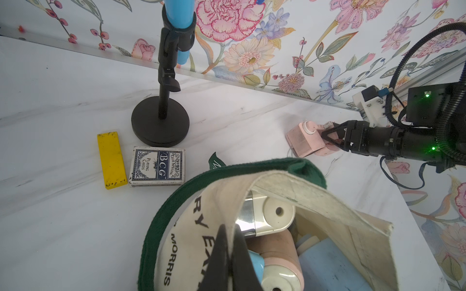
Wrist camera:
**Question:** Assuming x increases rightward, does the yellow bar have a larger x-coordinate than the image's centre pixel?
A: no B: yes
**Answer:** A

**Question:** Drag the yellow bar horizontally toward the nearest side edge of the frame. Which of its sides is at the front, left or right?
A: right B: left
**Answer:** B

